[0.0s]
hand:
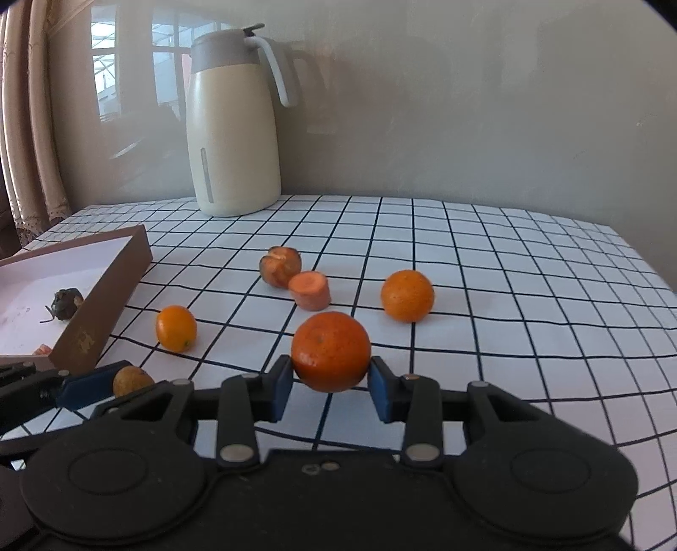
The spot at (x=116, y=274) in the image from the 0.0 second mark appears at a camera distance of 24.6 cm.
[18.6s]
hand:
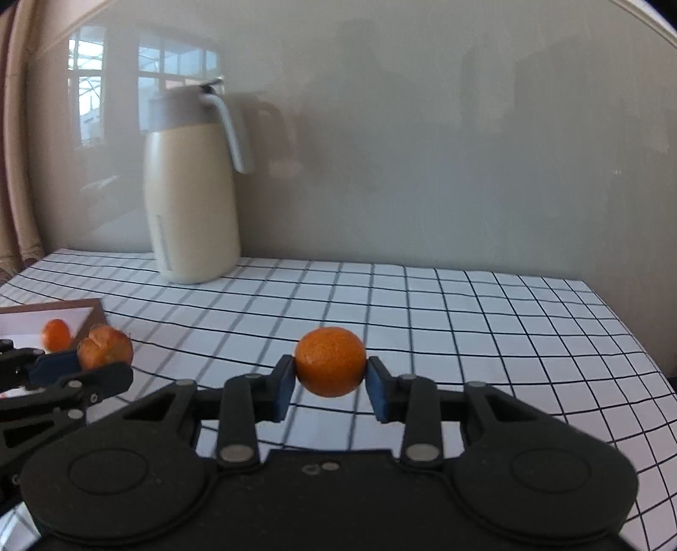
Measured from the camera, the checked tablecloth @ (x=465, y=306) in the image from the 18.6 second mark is 36.7 cm away.
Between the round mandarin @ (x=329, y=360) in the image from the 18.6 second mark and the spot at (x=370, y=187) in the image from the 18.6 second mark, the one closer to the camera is the round mandarin @ (x=329, y=360) in the image from the 18.6 second mark.
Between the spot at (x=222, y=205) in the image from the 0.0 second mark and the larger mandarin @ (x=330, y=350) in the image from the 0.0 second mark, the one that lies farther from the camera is the spot at (x=222, y=205) in the image from the 0.0 second mark.
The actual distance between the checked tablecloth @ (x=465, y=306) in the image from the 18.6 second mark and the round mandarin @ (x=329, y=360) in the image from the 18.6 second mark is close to 28.5 cm.
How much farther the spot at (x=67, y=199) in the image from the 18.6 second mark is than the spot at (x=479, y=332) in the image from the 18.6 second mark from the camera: 20.1 cm.
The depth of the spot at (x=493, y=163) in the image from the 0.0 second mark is 41.1 cm.
